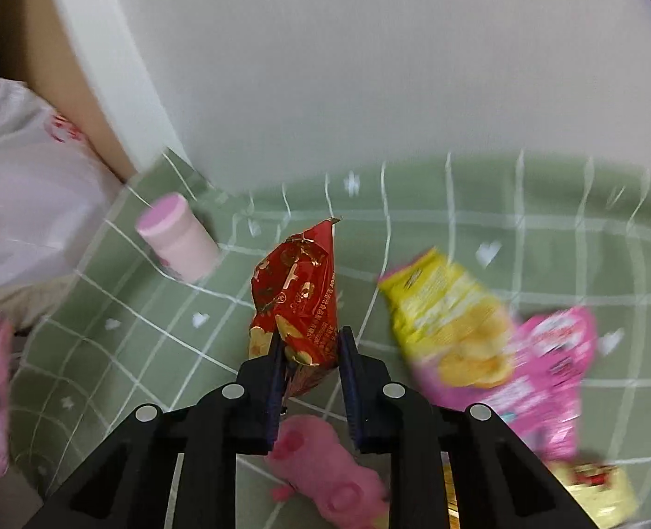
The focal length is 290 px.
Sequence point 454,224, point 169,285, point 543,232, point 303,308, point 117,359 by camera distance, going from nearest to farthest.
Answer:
1. point 303,308
2. point 543,232
3. point 454,224
4. point 117,359
5. point 169,285

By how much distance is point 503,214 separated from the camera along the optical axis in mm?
143

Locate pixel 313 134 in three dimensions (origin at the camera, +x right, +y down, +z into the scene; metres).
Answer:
(-0.008, -0.091, 0.186)

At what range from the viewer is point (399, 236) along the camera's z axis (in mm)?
188

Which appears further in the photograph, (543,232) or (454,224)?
(454,224)

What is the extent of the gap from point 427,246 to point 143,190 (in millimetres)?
248

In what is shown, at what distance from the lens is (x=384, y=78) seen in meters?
0.137

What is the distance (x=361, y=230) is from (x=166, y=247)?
0.158 m

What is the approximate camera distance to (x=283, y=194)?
0.237 metres

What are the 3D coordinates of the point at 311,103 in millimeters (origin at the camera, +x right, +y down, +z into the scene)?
(-8, -106, 168)

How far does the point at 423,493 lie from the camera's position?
0.041 meters

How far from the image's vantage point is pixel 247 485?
0.381ft

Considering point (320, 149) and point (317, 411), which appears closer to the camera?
point (317, 411)

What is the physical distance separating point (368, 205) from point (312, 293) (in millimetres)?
107

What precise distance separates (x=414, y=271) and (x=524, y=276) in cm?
7.1

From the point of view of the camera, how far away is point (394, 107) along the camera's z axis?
149 millimetres

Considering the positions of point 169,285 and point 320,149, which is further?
point 169,285

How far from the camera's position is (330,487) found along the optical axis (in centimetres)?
9.8

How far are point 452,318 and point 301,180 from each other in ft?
0.491

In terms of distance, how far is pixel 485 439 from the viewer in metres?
0.053

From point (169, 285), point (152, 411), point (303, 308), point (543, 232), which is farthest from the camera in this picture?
point (169, 285)

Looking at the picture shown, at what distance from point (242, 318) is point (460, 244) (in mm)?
154

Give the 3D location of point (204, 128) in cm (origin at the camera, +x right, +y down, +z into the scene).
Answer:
(-10.7, -12.3, 22.0)
